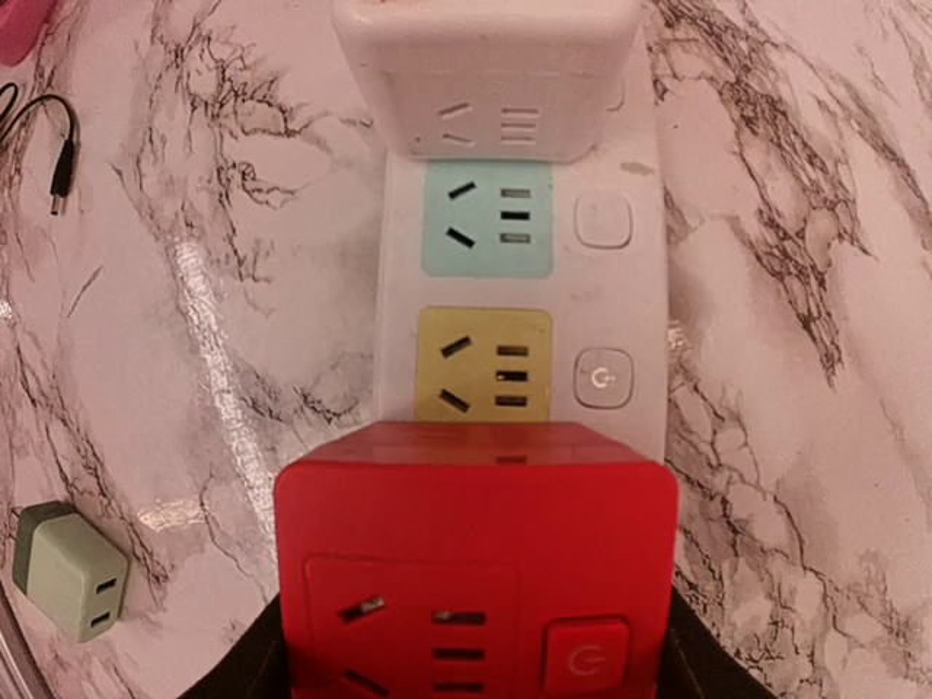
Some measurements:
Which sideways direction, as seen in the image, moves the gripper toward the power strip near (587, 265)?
right

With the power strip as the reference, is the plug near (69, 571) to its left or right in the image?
left

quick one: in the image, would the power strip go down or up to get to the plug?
down

